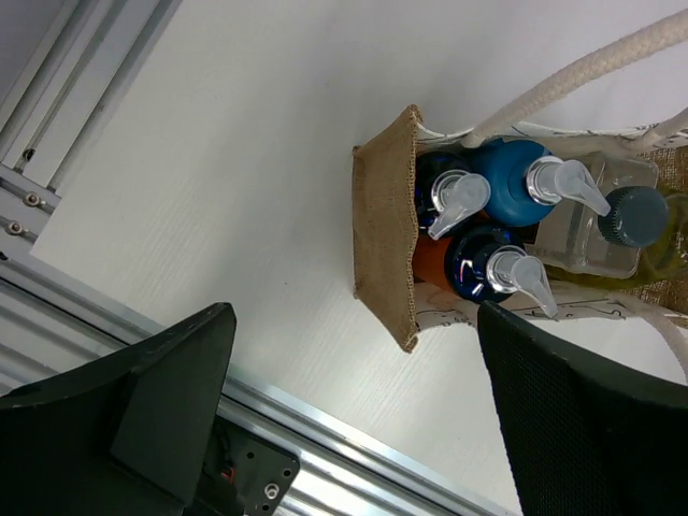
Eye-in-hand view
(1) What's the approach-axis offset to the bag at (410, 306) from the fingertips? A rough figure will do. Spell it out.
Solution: Two inches.
